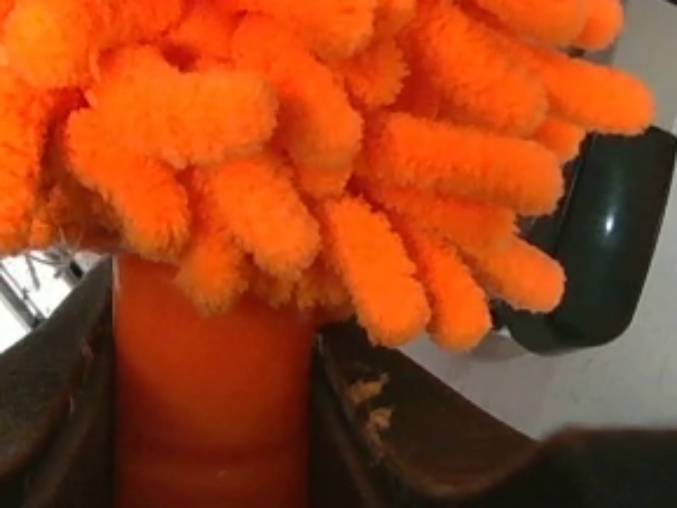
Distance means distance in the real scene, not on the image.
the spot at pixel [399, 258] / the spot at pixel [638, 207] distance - 17 cm
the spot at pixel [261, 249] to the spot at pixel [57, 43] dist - 3 cm
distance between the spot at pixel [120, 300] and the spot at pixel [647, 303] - 24 cm
